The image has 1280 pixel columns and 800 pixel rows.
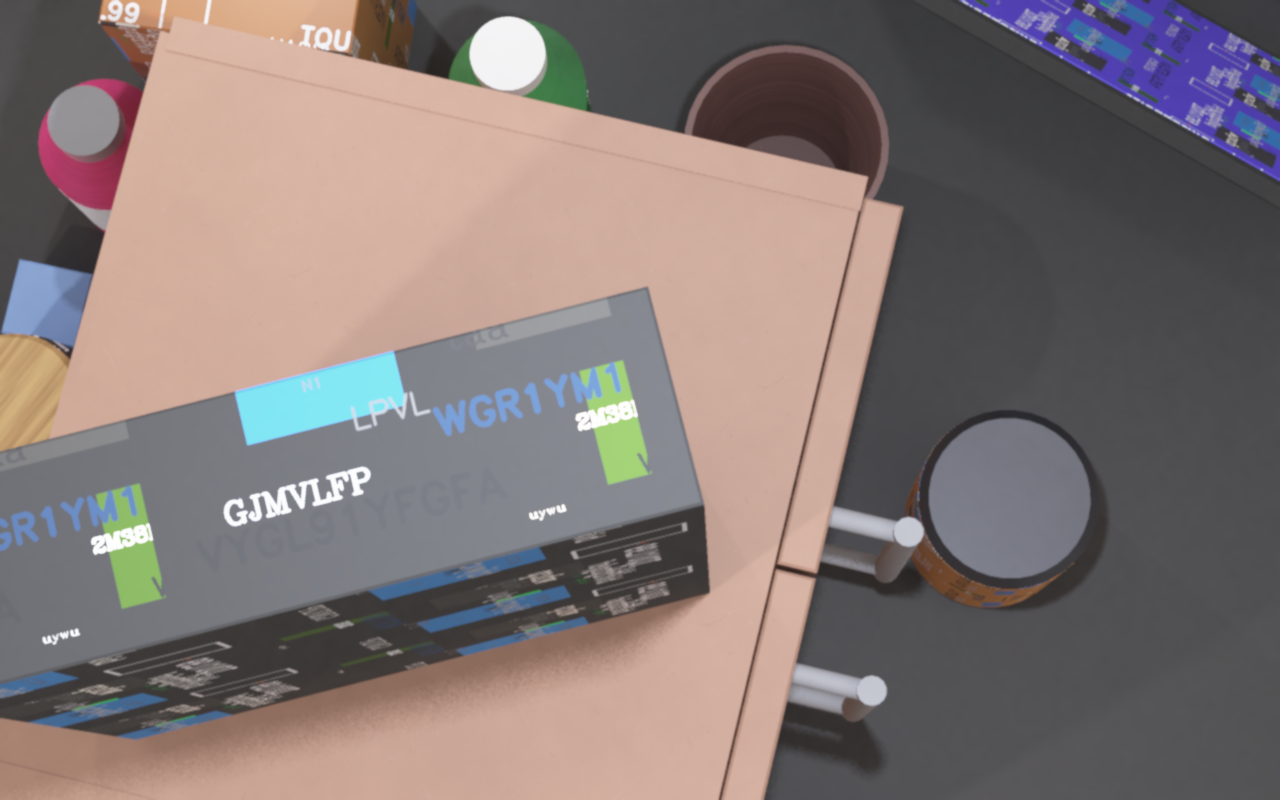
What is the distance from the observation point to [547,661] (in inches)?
40.22

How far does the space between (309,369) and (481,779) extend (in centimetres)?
15.5

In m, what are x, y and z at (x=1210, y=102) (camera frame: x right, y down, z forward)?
(0.231, -0.121, 1.202)

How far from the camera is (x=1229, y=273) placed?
1.33 m

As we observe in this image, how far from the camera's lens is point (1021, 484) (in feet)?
3.98

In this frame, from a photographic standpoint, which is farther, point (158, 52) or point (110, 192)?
point (110, 192)

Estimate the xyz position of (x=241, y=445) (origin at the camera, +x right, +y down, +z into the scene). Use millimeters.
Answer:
(-101, 12, 752)

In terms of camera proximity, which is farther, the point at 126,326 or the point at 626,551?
the point at 126,326

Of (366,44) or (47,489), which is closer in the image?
(47,489)

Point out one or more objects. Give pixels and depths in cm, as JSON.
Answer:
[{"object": "box", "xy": [347, 524], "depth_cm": 74.9}, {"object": "can", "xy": [1002, 508], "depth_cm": 121.3}]

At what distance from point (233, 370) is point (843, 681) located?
0.824ft

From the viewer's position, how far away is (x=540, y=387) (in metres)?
0.75

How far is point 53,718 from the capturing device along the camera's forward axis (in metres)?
0.87

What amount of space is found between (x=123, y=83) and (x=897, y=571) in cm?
39.2

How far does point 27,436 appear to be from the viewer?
4.040ft

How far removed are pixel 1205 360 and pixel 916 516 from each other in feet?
0.59

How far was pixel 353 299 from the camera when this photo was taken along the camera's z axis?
1.04m

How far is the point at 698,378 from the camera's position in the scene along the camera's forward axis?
1034 millimetres
